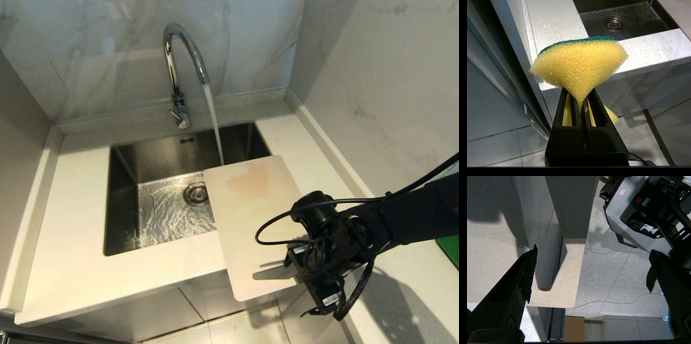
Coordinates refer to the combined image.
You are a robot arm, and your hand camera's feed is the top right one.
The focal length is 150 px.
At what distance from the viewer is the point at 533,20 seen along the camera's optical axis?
1.459ft

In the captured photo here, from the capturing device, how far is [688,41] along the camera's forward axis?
0.441 m

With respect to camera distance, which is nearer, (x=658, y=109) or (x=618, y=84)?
(x=618, y=84)

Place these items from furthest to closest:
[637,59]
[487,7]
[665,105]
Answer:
[665,105], [637,59], [487,7]

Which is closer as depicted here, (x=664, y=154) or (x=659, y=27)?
(x=659, y=27)

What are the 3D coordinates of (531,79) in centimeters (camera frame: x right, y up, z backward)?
(-10.4, 0.9, -32.9)

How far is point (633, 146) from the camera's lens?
3.591 feet

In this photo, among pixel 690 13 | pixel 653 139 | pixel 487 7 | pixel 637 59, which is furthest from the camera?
pixel 653 139

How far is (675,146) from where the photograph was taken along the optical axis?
94.6 centimetres

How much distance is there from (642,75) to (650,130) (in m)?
0.819

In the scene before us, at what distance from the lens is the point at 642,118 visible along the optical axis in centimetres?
120.4

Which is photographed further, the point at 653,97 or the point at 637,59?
the point at 653,97

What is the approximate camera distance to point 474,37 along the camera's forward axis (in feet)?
0.545

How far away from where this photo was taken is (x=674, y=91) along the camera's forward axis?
82.7 cm

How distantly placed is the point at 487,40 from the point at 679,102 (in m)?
0.921

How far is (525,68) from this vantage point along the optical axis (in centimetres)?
28.3

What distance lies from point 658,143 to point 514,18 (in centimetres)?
121.1

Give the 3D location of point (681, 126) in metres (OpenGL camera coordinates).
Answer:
(0.547, -0.225, -0.860)

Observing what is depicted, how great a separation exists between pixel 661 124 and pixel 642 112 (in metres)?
0.216

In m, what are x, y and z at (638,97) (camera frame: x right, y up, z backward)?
(0.273, -0.060, -0.730)

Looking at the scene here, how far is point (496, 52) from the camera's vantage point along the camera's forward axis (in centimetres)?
21.0

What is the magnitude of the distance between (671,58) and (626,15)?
48.2 cm

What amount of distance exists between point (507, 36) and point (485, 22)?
0.102ft
